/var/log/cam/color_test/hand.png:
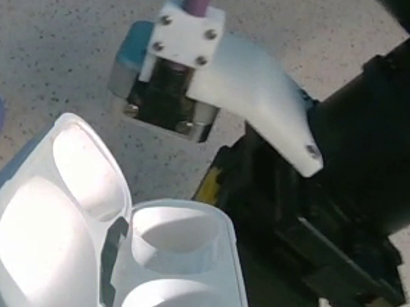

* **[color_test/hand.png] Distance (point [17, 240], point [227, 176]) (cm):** 15.9
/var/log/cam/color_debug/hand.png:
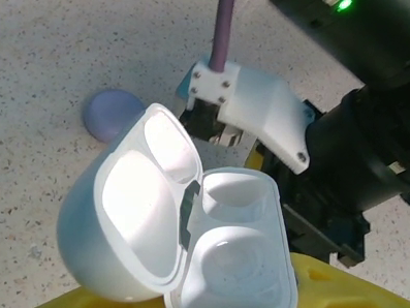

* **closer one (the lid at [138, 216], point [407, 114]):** lid at [138, 216]
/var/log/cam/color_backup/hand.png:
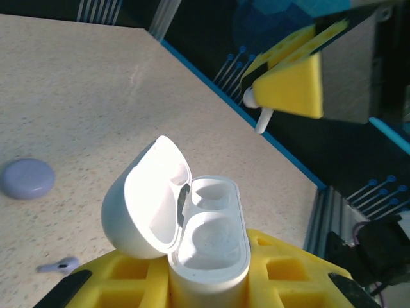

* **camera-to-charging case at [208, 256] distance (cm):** 6.6
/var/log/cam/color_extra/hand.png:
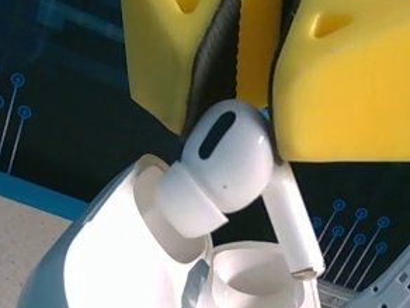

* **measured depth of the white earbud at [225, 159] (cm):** 8.0
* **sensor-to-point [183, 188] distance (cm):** 8.1
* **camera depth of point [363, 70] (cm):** 8.1
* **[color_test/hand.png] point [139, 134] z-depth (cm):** 35.1
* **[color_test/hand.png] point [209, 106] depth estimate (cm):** 18.4
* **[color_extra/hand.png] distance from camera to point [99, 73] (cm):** 71.7
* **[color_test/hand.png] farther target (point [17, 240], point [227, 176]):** point [227, 176]
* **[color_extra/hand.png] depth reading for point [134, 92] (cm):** 11.1
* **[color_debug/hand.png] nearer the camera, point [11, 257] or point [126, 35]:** point [11, 257]
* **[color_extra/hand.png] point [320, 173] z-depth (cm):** 74.5
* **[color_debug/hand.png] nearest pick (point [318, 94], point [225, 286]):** point [225, 286]
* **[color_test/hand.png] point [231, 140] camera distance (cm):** 38.3
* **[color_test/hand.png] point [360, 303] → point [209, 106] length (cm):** 8.5
